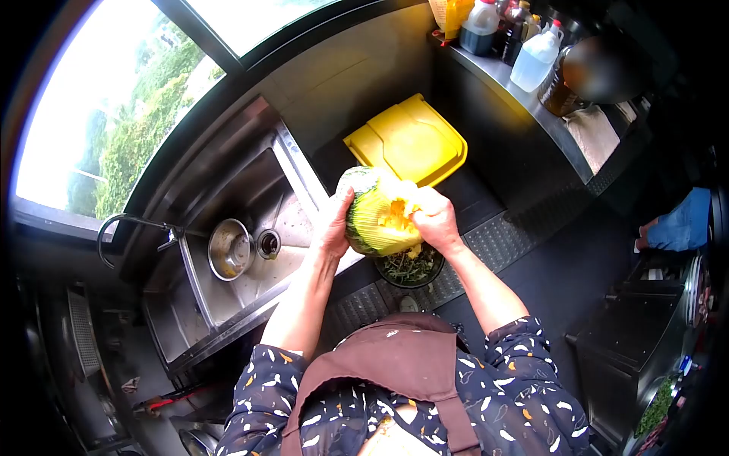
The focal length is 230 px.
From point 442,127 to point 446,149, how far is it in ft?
0.363

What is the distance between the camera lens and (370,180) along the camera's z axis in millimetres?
368

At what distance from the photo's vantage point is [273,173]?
0.838 metres

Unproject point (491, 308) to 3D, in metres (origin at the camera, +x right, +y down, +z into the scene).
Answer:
(0.187, 0.104, 0.312)

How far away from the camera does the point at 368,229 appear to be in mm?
373

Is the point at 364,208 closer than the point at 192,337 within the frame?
Yes

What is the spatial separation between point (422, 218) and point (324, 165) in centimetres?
92.3

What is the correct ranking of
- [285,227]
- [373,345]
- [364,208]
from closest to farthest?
[373,345] → [364,208] → [285,227]

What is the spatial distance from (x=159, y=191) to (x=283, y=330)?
0.797 metres

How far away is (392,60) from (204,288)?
45.06 inches

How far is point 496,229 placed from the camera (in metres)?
1.281

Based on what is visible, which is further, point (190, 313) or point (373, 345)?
point (190, 313)

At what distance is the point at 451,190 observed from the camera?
1.339 meters

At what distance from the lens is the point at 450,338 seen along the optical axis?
0.830ft

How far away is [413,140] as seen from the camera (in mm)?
823

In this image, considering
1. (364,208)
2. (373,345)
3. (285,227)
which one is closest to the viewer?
(373,345)

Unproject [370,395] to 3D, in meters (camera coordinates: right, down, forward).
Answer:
(0.000, 0.164, 0.210)

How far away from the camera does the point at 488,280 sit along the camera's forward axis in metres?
0.326

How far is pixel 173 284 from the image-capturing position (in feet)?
3.138

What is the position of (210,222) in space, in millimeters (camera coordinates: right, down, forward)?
(-639, -73, 775)

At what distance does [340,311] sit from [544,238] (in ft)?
4.503

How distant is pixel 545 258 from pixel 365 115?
53.79 inches
